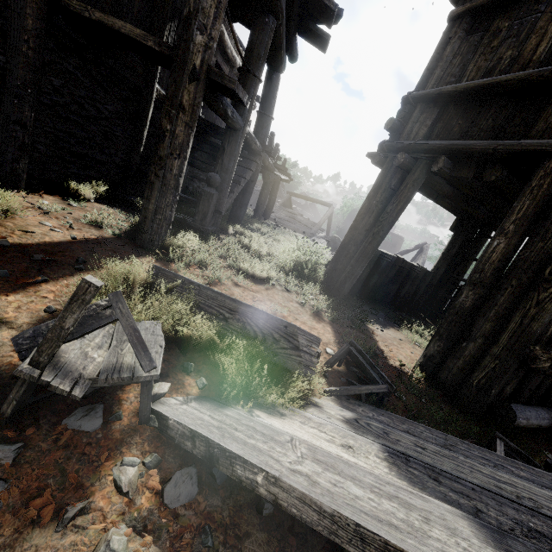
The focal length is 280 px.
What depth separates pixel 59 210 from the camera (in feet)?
13.0

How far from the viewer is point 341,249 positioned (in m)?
5.59

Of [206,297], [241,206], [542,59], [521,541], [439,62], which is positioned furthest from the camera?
[241,206]

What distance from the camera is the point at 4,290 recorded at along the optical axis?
2.01m

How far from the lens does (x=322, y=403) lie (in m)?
2.12

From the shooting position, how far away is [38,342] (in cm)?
130

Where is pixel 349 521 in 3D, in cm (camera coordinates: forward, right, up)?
(95, 25, -85)

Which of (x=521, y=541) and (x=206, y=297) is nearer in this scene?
(x=521, y=541)

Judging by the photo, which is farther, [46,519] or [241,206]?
[241,206]

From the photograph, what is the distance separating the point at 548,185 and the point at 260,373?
3.65m

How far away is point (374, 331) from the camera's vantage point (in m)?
4.46

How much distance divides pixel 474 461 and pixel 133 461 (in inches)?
73.0

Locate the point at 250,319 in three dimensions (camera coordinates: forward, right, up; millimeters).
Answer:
(2457, -227, -388)

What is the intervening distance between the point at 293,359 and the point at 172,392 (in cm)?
97

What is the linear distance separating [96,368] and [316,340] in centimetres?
161

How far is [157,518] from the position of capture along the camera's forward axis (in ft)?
3.76

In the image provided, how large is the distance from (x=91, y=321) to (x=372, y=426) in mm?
1814

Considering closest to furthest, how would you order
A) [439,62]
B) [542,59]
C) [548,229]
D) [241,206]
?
[548,229]
[542,59]
[439,62]
[241,206]

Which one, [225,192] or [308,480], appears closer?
[308,480]

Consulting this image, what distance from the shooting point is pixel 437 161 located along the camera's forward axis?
410cm

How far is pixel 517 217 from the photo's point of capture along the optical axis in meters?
3.12

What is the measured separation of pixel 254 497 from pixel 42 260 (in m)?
2.63

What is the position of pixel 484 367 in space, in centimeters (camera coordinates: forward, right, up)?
(302, 228, -100)
